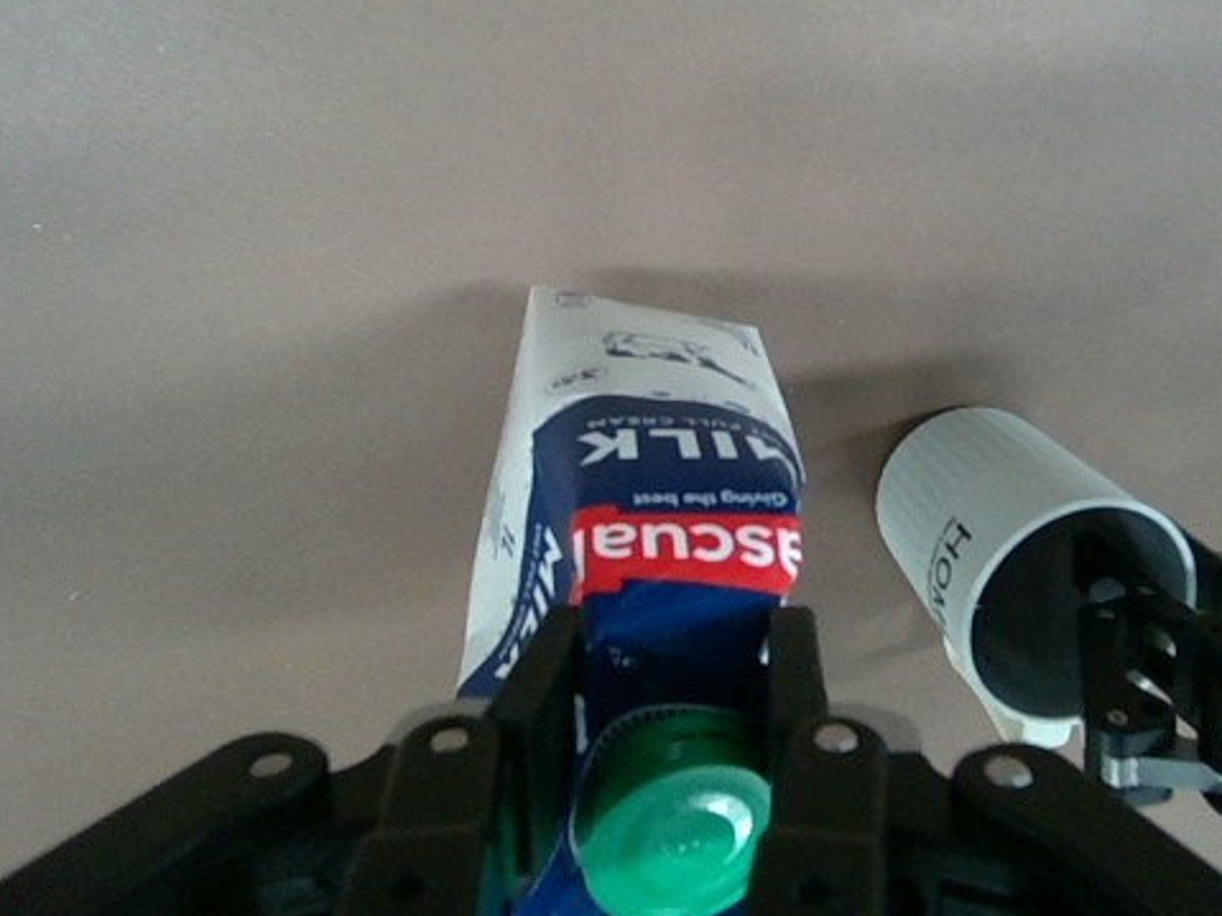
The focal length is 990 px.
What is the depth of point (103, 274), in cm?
32.7
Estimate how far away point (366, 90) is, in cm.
32.8
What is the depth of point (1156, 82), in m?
0.38
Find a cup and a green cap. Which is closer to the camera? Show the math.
Cup: at (986, 501), depth ~ 32.9 cm
Green cap: at (672, 812), depth ~ 13.6 cm
Compare the depths: 13.6 < 32.9
Answer: green cap
